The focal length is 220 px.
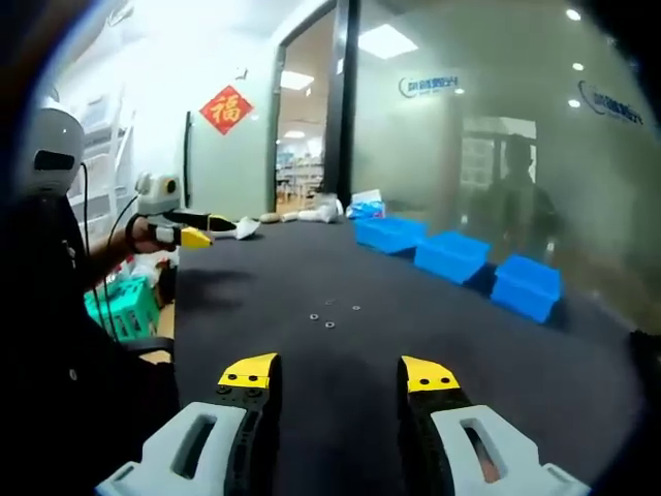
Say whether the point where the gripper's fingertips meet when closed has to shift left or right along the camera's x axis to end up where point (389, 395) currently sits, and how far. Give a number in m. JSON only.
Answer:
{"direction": "right", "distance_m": 0.030}

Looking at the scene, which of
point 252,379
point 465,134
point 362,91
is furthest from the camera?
point 362,91

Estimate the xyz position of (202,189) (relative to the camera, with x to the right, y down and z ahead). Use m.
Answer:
(-1.088, -0.515, 1.427)

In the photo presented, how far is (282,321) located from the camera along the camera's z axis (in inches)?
9.44

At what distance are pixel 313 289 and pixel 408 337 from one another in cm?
15.1

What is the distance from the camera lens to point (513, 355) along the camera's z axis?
0.173 m

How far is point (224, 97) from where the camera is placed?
121.9 centimetres

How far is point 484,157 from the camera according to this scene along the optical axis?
472 millimetres

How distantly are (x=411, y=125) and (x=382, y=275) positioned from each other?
58.8cm

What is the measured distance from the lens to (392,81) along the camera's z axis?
636mm

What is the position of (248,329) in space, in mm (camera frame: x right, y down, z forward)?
(-104, 84, 222)

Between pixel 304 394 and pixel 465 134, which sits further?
pixel 465 134

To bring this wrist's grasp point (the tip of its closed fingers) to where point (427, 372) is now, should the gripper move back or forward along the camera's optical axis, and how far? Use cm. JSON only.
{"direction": "back", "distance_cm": 4.6}

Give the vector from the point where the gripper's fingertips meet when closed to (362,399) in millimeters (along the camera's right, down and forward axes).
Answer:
(6, 62, 21)

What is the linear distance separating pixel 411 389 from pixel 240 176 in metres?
1.837

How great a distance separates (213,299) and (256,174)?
1.615 meters

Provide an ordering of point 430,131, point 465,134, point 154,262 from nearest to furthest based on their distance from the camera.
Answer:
point 465,134
point 430,131
point 154,262

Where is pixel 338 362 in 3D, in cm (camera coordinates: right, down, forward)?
(-0.2, 10.1, 18.9)

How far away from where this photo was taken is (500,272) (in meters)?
0.279

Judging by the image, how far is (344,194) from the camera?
3.286 feet

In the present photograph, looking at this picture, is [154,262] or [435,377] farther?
[154,262]

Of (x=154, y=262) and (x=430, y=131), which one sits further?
(x=154, y=262)

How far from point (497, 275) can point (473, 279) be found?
0.082 m

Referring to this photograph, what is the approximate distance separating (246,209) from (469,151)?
5.421 ft

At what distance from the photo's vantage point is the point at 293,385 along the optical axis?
0.520 ft

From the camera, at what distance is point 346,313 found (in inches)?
10.38

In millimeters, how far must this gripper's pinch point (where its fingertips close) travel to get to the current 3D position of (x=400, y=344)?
106
